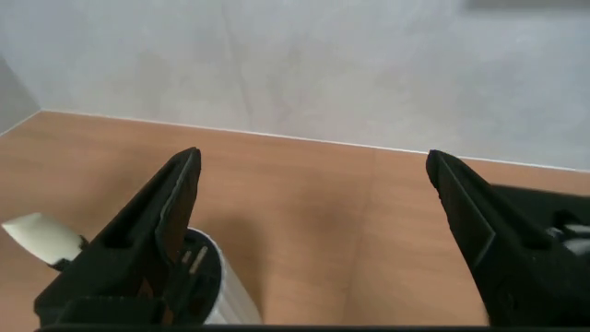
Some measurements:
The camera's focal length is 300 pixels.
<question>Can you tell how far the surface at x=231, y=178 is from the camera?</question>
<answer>~68.8 centimetres</answer>
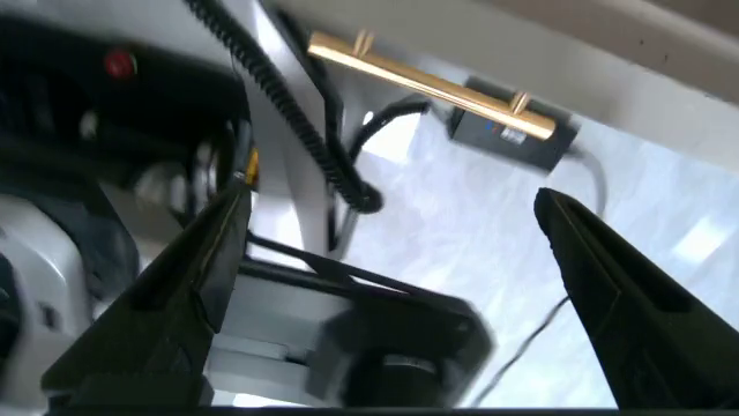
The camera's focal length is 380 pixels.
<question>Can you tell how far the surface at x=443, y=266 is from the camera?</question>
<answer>~76.1 centimetres</answer>
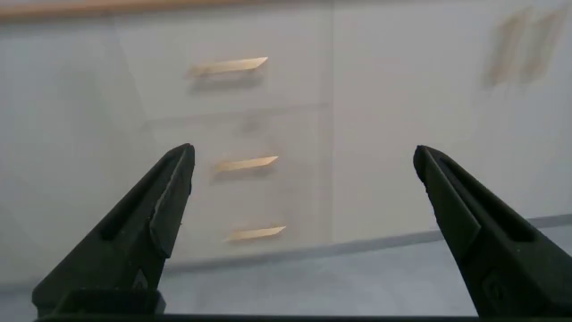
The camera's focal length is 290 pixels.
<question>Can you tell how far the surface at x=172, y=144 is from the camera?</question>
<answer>~68.5 centimetres</answer>
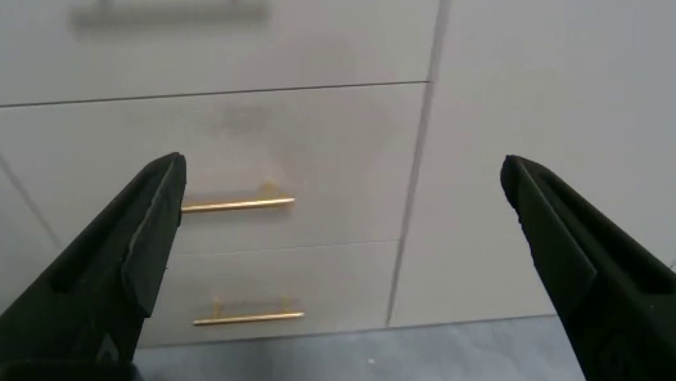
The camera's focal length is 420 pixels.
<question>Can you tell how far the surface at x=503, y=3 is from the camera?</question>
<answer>~34.0 centimetres</answer>
